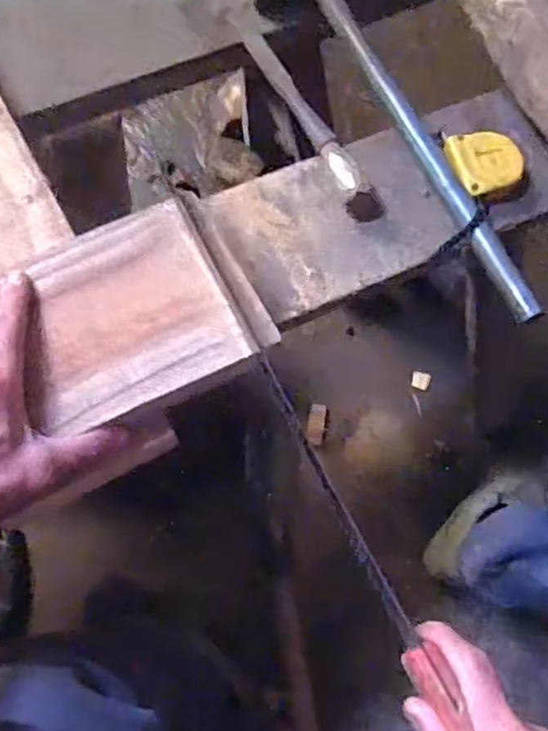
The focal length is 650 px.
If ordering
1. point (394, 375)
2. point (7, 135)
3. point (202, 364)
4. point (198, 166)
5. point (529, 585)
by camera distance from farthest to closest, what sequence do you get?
point (198, 166) > point (394, 375) > point (529, 585) > point (7, 135) > point (202, 364)

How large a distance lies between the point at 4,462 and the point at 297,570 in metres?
0.55

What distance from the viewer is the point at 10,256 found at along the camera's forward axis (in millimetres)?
486

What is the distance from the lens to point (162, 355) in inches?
17.01

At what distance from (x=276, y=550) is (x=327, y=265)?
0.47 m

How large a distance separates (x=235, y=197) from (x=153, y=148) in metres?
0.67

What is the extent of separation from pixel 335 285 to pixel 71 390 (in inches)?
8.76

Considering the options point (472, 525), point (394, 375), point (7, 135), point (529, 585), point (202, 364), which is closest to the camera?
point (202, 364)

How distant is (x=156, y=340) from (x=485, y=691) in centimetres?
27.9

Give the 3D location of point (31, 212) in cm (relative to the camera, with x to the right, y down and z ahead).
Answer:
(-19.0, -11.9, 50.1)

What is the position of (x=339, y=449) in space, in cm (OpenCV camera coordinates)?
(9.7, 12.3, 96.2)

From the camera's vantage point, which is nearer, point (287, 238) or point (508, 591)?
point (287, 238)

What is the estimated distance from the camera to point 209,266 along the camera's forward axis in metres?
0.46

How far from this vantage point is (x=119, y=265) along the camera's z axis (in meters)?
0.45

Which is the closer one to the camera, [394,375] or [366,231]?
[366,231]

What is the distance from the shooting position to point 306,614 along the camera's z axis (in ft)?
2.72

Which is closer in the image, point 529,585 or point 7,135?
point 7,135

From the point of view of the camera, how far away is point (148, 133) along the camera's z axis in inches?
45.53

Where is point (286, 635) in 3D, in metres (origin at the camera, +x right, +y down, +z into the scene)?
(0.016, 0.346, 0.832)

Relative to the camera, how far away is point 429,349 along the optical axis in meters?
1.00

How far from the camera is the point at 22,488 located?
38.1cm

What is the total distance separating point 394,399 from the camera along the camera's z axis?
1012 mm
